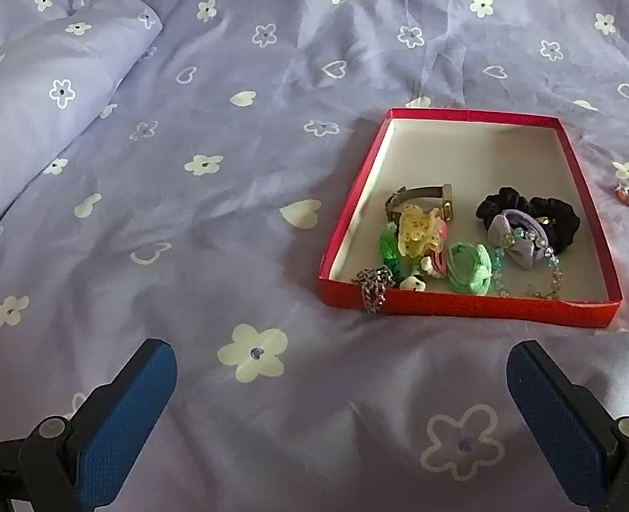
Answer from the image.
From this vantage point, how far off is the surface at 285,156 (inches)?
~16.4 inches.
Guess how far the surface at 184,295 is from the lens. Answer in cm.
~28.1 centimeters.
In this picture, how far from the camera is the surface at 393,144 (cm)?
~43.8 centimeters.
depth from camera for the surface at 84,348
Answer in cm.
~25.3 centimeters.
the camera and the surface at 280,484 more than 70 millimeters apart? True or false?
True.
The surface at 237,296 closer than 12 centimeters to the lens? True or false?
False.
